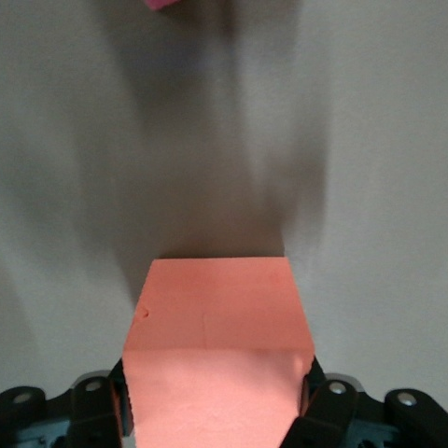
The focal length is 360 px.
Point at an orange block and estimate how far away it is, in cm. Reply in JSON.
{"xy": [219, 347], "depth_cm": 11.3}
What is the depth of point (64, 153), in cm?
14.3
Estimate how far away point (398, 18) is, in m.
0.13
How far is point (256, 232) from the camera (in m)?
0.17
